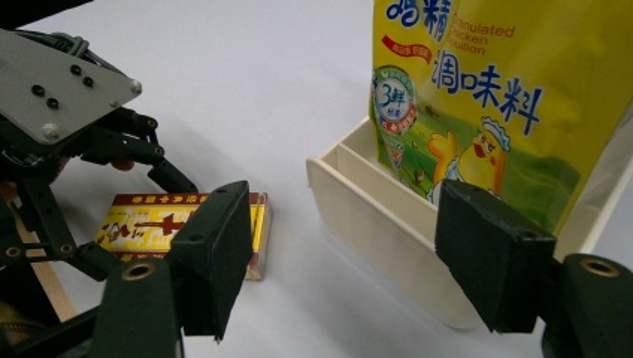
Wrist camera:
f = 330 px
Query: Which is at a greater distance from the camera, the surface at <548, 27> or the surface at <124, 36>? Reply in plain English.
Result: Between the surface at <548, 27> and the surface at <124, 36>, the more distant from the lens is the surface at <124, 36>.
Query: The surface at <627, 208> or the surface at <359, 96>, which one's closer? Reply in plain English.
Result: The surface at <359, 96> and the surface at <627, 208> differ in depth, and the closer of them is the surface at <627, 208>.
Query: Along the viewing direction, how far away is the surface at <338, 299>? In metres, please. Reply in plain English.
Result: The range from the camera to the surface at <338, 299> is 0.216 meters.
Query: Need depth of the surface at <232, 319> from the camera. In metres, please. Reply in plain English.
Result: By my estimate, the surface at <232, 319> is 0.212 meters from the camera.
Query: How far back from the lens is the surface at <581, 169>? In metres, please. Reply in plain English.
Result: The depth at the surface at <581, 169> is 0.106 meters.
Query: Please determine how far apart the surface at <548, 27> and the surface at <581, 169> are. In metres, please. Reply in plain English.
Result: The estimated distance from the surface at <581, 169> to the surface at <548, 27> is 0.047 meters.
